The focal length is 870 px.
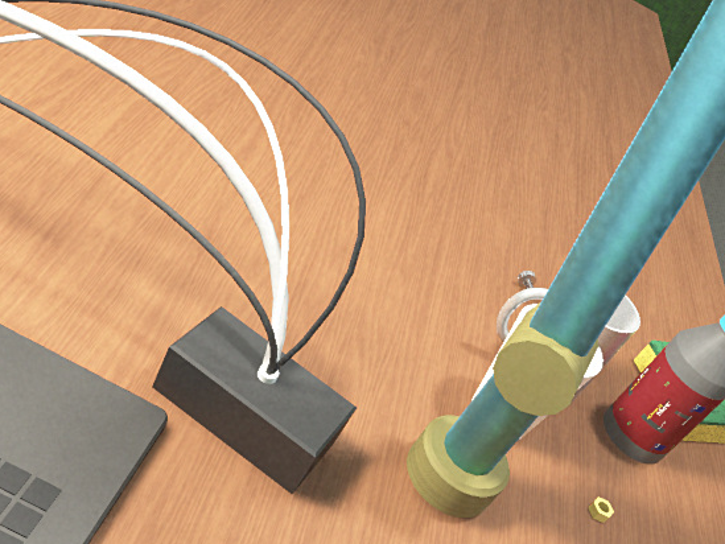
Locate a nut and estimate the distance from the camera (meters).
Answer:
(601, 510), 0.676 meters

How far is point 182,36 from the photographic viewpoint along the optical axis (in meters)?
0.96

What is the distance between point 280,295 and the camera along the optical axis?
1.867 ft

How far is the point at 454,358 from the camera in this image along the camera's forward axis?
2.466 feet

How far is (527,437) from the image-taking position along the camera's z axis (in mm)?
716

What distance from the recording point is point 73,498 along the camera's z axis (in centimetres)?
49.7

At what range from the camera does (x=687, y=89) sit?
0.44 meters

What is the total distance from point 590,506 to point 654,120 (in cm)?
34.7

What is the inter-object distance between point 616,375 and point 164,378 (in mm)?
456

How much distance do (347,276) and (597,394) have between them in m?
0.37

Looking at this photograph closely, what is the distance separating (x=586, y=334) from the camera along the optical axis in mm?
526

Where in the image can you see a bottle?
(680, 387)

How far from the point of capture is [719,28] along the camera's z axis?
42.3 centimetres

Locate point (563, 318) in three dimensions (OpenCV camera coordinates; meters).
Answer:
(0.121, 0.028, 0.523)

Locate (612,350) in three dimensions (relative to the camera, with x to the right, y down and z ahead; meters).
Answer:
(0.208, 0.065, 0.718)
